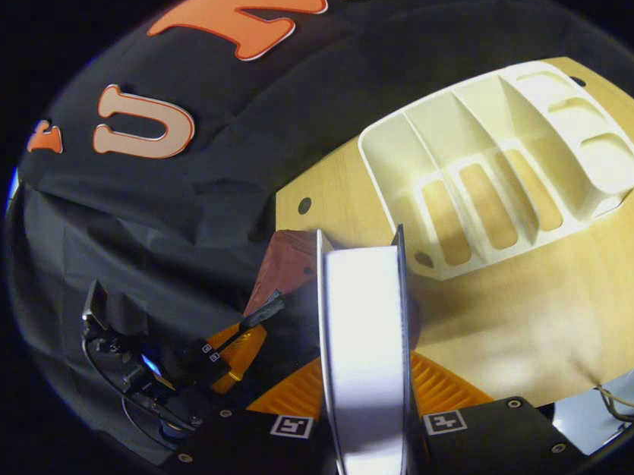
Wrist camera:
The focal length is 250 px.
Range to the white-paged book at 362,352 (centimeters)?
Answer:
Approx. 9.4 cm
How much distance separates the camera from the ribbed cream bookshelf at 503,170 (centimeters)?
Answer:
Approx. 30.5 cm
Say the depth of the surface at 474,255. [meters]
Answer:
Approx. 0.318 m
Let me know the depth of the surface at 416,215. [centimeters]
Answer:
Approx. 38.8 cm
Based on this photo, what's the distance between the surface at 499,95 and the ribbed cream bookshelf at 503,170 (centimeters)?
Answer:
Approx. 14.8 cm
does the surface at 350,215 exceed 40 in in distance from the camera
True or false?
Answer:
False
